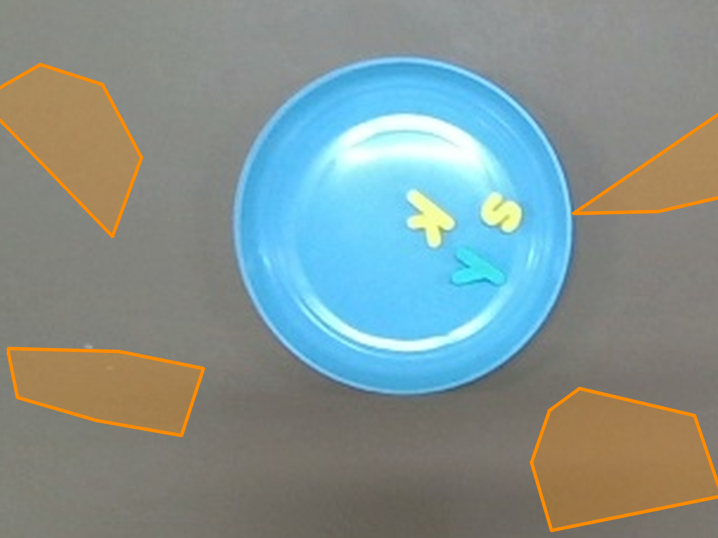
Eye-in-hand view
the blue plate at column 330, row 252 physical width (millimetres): 199
